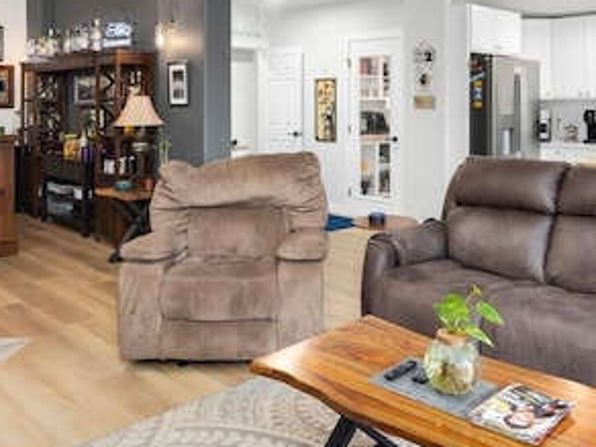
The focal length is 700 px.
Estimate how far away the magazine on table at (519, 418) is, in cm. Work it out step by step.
Edge pixels: (467, 417), (571, 404)
Real size ~ 27.4 cm
Apparent size = sqrt((571 - 467)**2 + (417 - 404)**2) = 105 px
Depth = focal length * real size / apparent size = 700 * 27.4 / 105 = 182.7 cm
